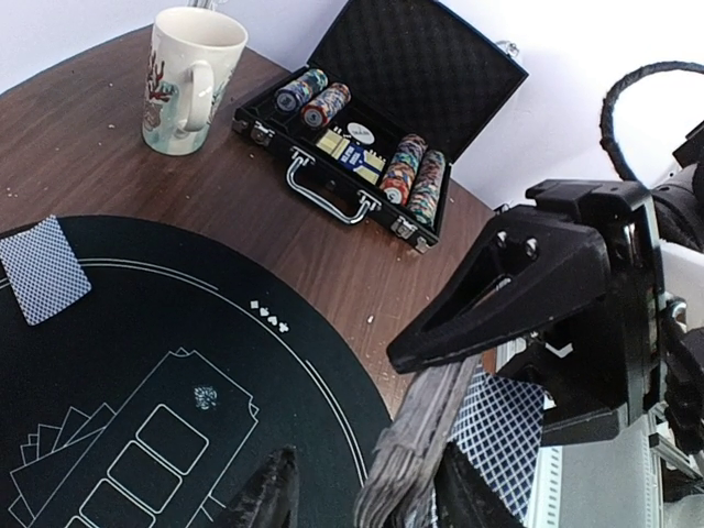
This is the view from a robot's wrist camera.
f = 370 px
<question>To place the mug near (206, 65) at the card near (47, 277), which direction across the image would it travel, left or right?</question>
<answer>Left</answer>
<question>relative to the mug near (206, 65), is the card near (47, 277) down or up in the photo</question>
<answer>Down</answer>
